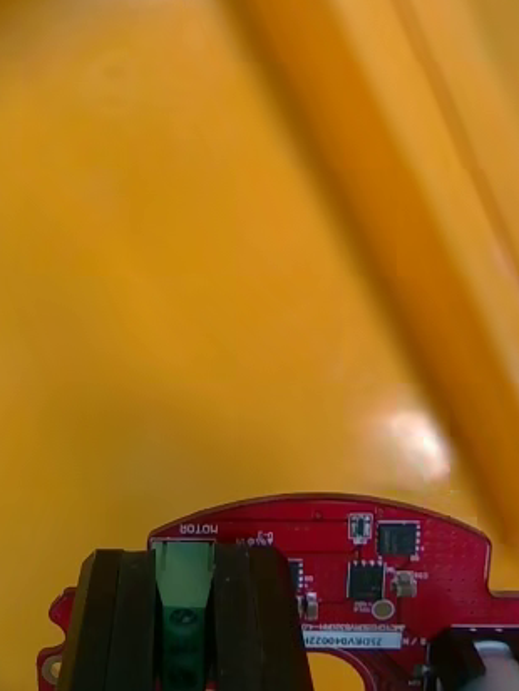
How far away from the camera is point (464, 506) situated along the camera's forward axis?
30.3 centimetres

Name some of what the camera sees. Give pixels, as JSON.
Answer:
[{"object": "round red circuit board", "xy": [359, 578]}]

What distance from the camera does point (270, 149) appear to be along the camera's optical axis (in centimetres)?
23.1

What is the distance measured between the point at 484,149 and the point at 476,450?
136mm

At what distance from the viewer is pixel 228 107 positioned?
0.732ft

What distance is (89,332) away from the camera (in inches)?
9.57

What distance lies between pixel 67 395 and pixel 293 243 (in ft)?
0.340

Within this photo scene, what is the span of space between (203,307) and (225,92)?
0.259 ft

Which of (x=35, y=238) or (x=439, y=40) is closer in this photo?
(x=439, y=40)

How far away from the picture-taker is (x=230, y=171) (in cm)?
23.1

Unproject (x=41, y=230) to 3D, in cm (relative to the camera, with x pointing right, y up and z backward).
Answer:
(-7.8, 4.1, -22.6)

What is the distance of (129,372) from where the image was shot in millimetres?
252

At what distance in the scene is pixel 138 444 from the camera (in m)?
0.264

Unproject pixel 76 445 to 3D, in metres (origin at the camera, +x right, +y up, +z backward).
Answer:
(-0.072, -0.039, -0.259)

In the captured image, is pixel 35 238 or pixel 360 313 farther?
pixel 360 313

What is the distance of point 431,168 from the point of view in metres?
0.179

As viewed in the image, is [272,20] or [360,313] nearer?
[272,20]

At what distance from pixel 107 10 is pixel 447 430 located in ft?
0.689
